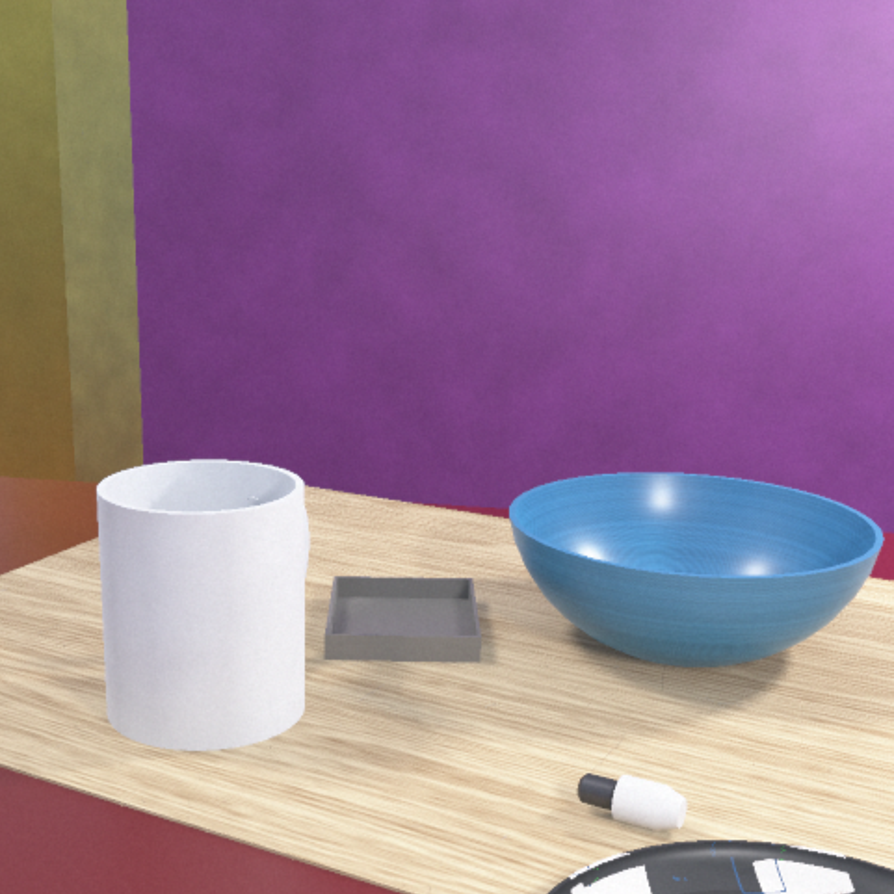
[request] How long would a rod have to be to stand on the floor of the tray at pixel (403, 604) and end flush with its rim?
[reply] ~1.0 centimetres
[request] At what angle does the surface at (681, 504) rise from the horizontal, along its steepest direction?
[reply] ~68 degrees
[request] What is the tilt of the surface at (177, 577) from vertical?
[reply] ~0 degrees
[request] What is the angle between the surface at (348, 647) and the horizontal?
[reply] ~90 degrees
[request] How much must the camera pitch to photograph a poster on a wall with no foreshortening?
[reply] ~14 degrees
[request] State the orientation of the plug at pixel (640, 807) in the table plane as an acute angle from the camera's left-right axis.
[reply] ~27 degrees
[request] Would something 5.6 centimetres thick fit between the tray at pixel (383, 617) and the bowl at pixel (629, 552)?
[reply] no
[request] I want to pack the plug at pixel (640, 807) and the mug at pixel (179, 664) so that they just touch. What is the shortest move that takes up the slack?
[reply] ~12.0 centimetres
